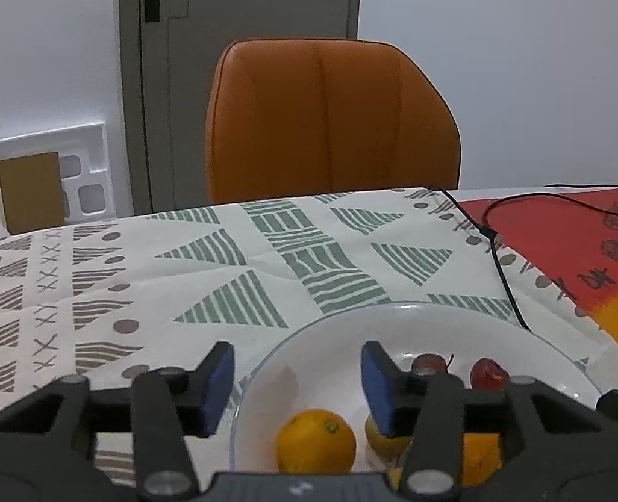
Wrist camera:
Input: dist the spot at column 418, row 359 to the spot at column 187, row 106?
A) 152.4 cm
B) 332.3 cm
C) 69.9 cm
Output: A)
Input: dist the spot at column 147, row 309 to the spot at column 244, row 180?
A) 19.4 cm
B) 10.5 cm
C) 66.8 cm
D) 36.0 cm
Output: D)
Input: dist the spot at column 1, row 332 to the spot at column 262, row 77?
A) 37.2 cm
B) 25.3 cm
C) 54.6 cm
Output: C)
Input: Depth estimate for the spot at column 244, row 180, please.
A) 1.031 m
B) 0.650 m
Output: B)
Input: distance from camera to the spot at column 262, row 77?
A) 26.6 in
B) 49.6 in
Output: A)
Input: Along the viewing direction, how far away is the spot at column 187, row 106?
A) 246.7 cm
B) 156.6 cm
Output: B)
